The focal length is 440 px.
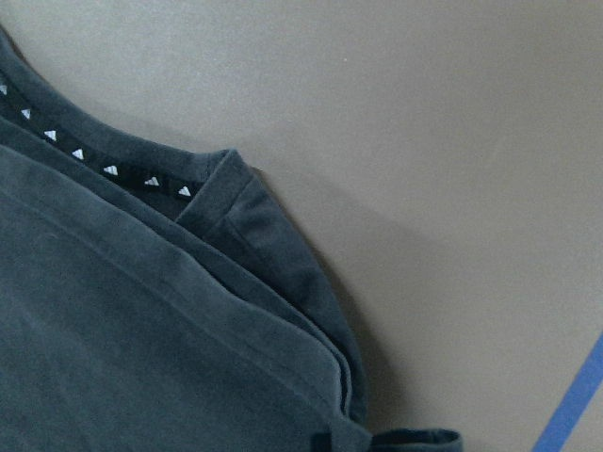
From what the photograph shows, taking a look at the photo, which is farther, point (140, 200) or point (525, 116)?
point (140, 200)

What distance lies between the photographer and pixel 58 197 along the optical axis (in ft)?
0.701

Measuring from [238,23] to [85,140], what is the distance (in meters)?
0.096

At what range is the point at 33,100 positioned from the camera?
223 mm

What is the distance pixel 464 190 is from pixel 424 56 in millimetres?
62

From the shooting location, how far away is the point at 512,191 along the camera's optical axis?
0.189 meters

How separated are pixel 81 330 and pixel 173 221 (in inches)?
2.65

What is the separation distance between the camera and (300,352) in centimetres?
18.7

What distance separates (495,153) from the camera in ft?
0.625

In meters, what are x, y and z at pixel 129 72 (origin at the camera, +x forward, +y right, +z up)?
(0.217, -0.086, 0.076)

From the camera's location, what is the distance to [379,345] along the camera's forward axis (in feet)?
0.652

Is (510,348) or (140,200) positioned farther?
(140,200)

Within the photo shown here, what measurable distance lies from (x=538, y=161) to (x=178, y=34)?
177mm

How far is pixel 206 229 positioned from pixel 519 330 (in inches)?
5.80

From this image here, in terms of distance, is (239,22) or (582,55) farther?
(239,22)

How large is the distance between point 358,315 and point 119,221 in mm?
122

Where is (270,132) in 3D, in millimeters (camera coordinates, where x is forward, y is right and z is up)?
(206, -15, 44)

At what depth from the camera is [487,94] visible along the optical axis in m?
0.191

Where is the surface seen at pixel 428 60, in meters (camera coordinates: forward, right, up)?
(0.195, 0.056, 0.073)

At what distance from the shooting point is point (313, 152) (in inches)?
7.99

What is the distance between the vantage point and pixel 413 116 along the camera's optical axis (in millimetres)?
196
